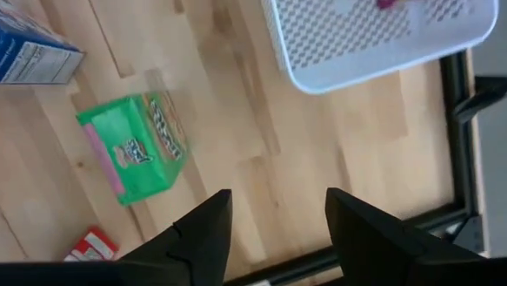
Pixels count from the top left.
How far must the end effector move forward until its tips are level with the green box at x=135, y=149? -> 9.2 centimetres.
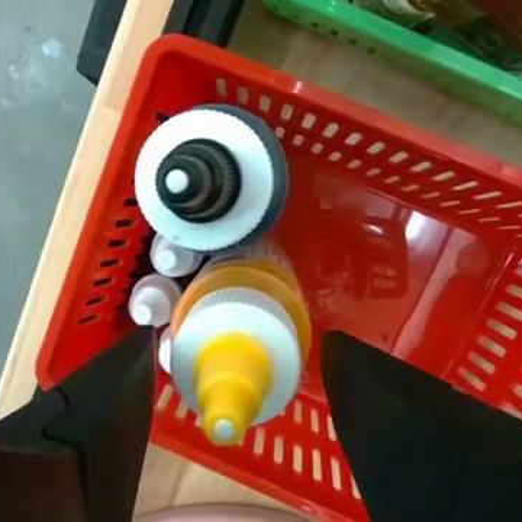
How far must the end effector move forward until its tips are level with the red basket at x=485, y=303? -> 6.5 centimetres.
